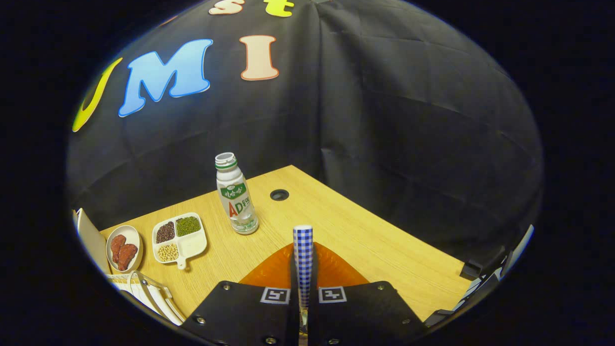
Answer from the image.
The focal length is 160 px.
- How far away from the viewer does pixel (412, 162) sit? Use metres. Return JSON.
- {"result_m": 0.587}
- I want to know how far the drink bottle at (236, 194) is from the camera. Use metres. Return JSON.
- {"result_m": 0.256}
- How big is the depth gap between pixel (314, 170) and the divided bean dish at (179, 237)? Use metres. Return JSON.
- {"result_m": 0.627}
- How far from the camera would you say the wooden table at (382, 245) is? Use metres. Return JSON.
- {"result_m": 0.278}
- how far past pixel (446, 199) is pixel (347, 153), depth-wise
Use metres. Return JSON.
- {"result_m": 0.258}
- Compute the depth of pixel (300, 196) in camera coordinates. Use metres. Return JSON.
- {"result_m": 0.444}
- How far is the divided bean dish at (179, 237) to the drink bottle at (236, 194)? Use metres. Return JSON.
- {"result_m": 0.208}
